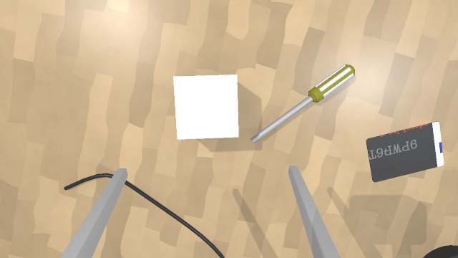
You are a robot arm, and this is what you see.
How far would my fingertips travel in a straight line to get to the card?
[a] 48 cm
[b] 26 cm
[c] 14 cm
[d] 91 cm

b

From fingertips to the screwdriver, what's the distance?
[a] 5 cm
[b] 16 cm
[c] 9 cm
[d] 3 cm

b

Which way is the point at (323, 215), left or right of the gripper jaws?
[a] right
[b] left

a

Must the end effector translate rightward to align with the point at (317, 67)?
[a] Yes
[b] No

a

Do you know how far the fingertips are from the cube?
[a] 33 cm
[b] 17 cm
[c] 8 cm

c

